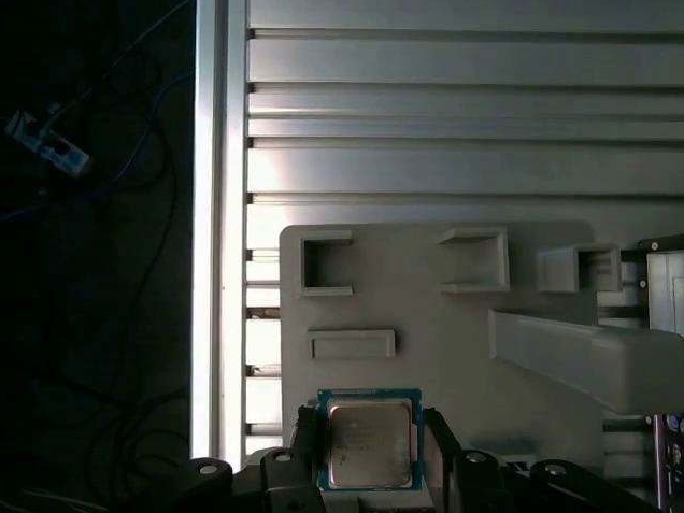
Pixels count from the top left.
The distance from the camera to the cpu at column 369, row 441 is 5.8 inches.
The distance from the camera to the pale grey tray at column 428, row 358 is 11.3 inches.
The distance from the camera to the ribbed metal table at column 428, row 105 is 12.0 inches.
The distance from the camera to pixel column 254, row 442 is 11.4 inches.
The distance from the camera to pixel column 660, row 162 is 12.0 inches.
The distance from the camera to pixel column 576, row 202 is 11.9 inches.
